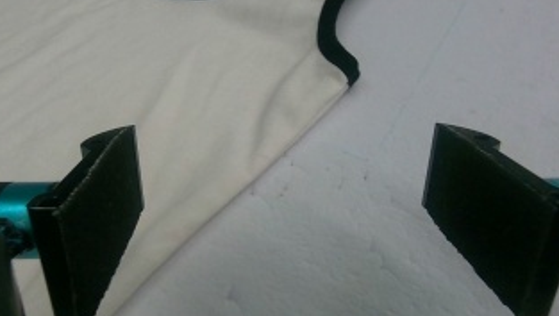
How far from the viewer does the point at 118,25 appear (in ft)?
0.731

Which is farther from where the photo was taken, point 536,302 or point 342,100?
point 342,100

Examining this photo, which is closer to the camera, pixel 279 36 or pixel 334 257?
pixel 334 257

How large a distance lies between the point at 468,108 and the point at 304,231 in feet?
0.297

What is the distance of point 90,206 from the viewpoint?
0.072 metres

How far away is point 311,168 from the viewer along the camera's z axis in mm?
151

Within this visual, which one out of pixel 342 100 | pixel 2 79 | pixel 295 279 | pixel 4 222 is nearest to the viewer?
pixel 4 222

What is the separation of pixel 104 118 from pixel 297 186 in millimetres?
93

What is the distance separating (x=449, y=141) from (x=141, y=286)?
10.0cm

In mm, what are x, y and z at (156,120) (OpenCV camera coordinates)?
(-55, -17, 168)

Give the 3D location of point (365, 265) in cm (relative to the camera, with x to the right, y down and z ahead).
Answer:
(2.7, 3.4, 12.5)

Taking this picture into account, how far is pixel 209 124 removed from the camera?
0.166 metres

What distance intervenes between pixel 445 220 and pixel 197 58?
5.78 inches

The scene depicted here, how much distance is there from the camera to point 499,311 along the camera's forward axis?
0.115m

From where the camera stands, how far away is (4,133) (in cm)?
16.7

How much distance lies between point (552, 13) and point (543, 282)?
7.54 inches

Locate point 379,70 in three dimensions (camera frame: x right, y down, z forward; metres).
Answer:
(0.046, -0.041, 0.187)

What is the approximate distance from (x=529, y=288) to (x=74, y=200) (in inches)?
3.25

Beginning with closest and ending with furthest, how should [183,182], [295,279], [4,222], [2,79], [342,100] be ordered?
[4,222] → [295,279] → [183,182] → [342,100] → [2,79]

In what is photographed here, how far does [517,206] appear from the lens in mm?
74

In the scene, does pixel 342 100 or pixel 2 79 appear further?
pixel 2 79

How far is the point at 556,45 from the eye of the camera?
19.2 centimetres

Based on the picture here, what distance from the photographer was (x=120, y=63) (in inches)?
7.76
